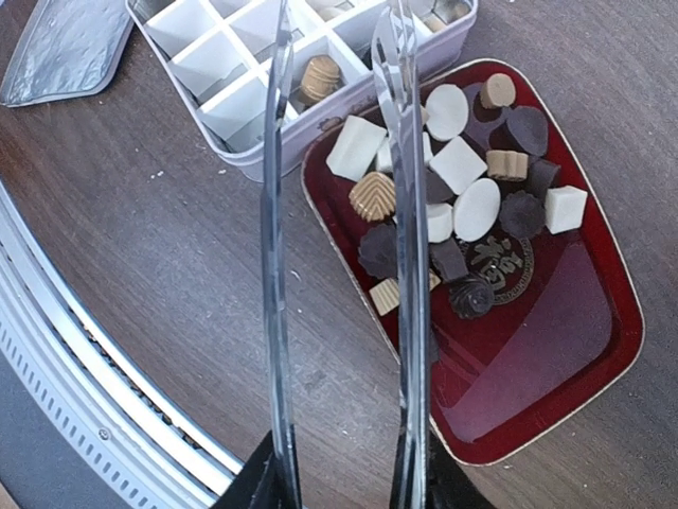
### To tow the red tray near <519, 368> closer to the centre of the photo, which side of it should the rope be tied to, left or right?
left

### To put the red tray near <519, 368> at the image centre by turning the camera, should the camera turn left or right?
right

